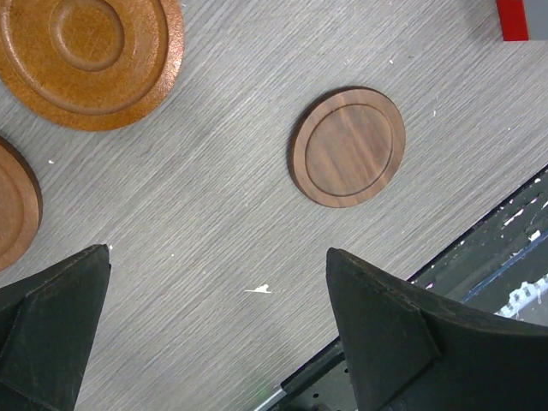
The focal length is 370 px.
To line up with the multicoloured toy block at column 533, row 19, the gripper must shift right.
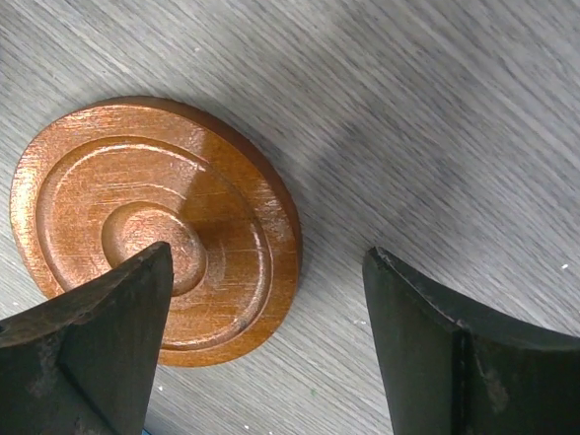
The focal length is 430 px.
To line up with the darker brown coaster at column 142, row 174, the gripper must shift left.
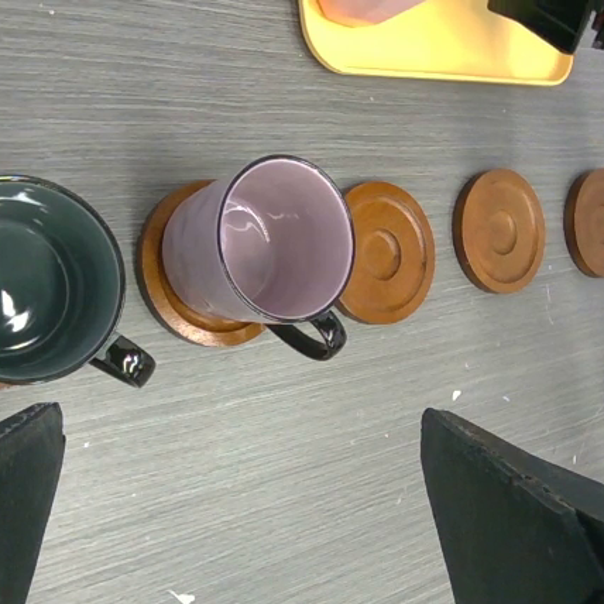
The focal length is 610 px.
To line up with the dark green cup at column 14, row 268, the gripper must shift left.
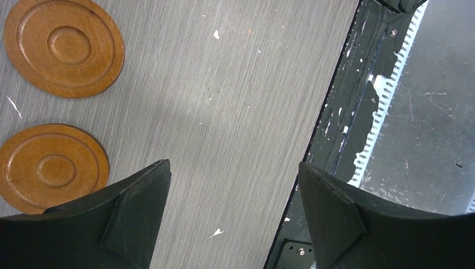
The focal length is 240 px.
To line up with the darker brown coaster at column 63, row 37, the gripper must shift left.
